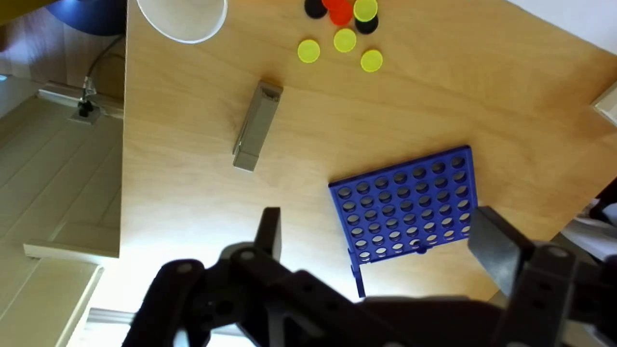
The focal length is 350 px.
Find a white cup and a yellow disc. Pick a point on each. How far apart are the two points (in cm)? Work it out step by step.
White cup: pixel (187, 20), depth ~ 38.6 cm
Yellow disc: pixel (309, 46), depth ~ 50.0 cm
Difference in the image plane ~ 13.4 cm
Depth difference = 50.0 - 38.6 = 11.4 cm
Straight-line distance = sqrt(difference in the image plane**2 + depth difference**2) = sqrt(13.4**2 + 11.4**2) = 17.6 cm
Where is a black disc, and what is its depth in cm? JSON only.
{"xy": [367, 27], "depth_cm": 48.5}
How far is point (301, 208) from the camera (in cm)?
68.9
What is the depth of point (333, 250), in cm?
77.3
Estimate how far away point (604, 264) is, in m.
0.11
